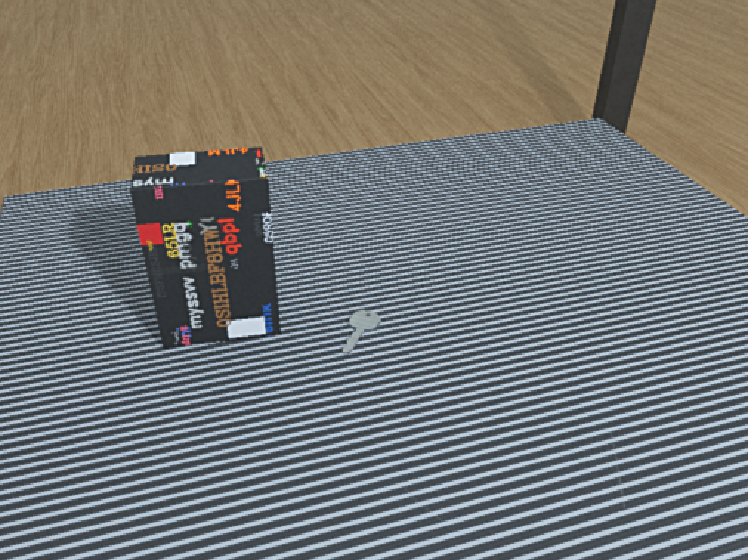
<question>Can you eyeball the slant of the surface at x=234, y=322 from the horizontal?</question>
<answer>Approx. 90°</answer>
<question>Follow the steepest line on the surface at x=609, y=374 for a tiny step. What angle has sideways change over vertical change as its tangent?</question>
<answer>Approx. 90°</answer>
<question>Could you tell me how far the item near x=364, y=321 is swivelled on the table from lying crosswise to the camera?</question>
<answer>Approx. 69°</answer>
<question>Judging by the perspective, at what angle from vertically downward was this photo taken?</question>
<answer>Approx. 55°</answer>
